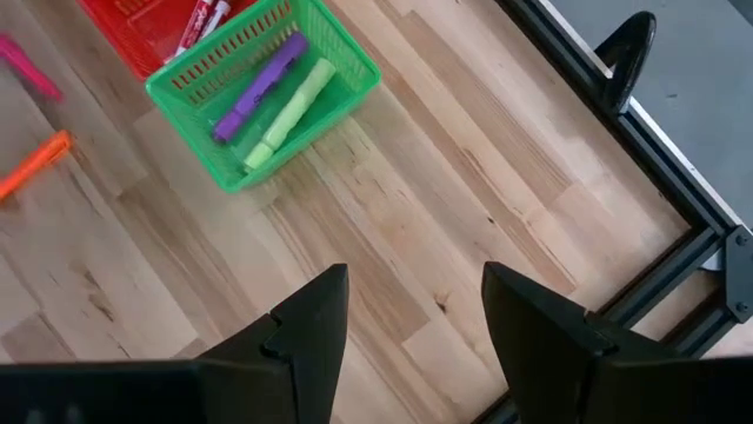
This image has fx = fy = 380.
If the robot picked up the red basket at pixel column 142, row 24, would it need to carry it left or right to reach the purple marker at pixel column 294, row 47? right
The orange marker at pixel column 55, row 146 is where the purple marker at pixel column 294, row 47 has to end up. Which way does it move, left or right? left
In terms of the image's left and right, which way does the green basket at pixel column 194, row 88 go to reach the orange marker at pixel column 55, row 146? left
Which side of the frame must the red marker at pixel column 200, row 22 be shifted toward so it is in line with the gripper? right
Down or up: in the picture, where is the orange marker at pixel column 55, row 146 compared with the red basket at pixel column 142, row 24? down
